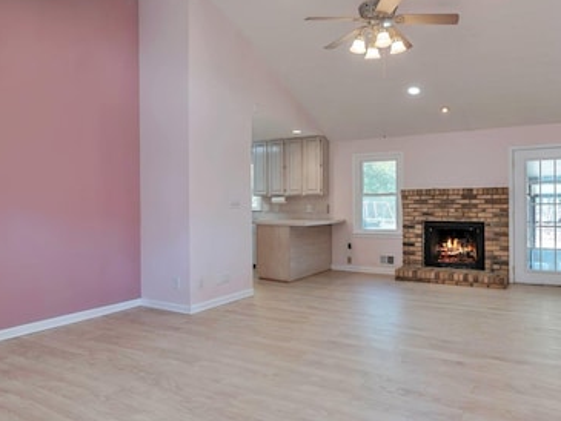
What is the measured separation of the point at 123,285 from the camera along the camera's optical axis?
202 inches

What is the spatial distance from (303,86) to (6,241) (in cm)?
409

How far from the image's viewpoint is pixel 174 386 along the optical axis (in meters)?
3.05

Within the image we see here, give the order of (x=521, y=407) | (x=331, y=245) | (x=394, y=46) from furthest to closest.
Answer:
(x=331, y=245) → (x=394, y=46) → (x=521, y=407)

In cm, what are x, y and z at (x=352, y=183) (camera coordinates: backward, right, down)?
(-779, 121, -45)

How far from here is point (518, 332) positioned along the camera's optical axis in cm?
415

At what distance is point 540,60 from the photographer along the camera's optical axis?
5079 millimetres

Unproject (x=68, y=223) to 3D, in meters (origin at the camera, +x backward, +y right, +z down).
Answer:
(-4.56, -2.04, 0.12)

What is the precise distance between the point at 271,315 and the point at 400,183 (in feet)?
11.7

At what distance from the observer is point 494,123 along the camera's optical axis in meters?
6.47

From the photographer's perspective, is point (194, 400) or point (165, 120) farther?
point (165, 120)

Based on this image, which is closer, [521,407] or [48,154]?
[521,407]

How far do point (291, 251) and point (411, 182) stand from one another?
2.21 m

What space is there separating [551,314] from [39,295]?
16.6ft

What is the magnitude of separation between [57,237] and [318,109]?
409 cm

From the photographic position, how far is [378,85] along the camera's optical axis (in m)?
6.10

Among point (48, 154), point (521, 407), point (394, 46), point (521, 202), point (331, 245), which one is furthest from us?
point (331, 245)

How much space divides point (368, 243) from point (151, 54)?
4.45m

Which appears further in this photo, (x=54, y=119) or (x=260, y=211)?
(x=260, y=211)

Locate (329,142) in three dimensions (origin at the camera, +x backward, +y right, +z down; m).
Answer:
(-7.97, 0.85, -1.17)

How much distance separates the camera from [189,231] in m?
4.90

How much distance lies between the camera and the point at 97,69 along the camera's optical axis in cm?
480

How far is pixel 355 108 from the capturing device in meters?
6.79
